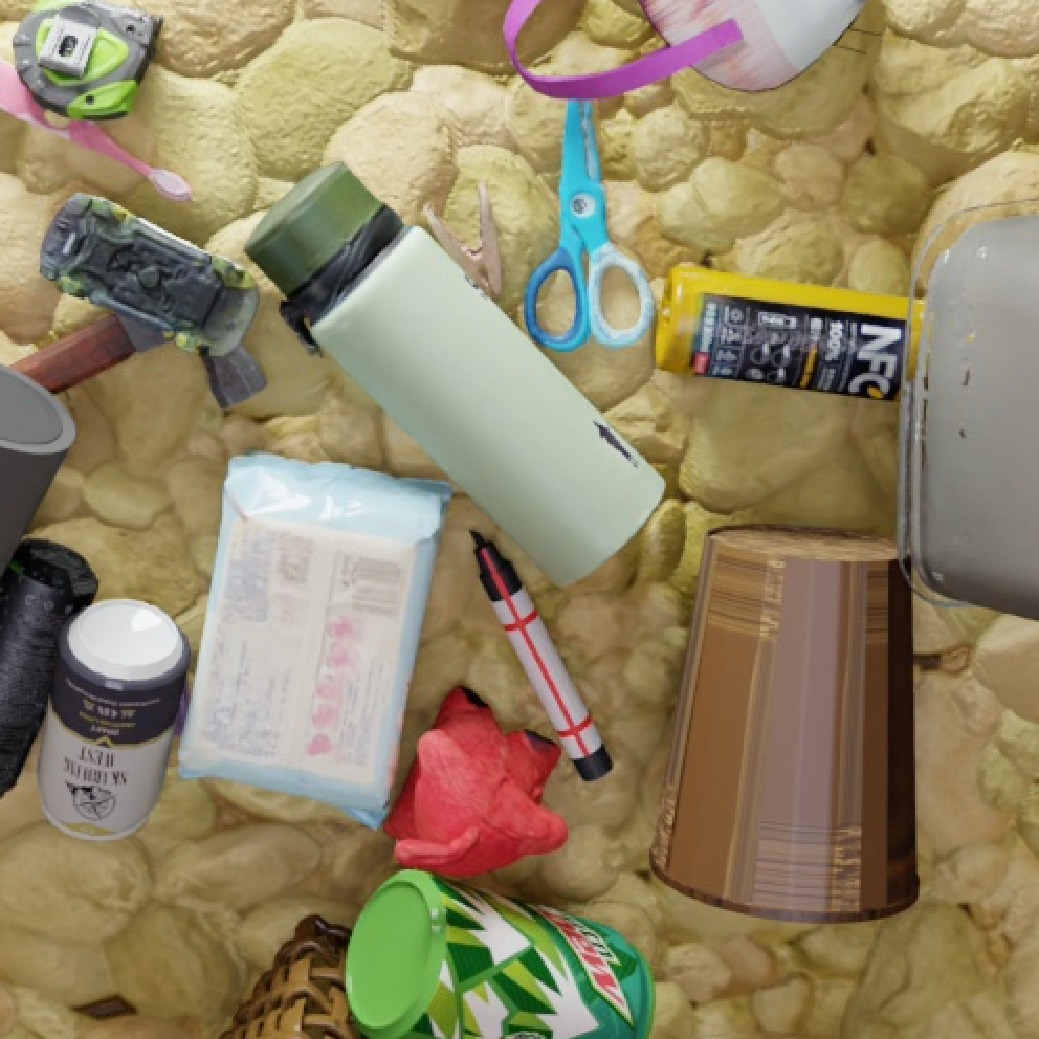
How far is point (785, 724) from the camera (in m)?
0.879
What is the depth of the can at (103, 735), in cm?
96.4
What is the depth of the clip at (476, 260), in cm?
95.1
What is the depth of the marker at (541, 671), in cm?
99.1
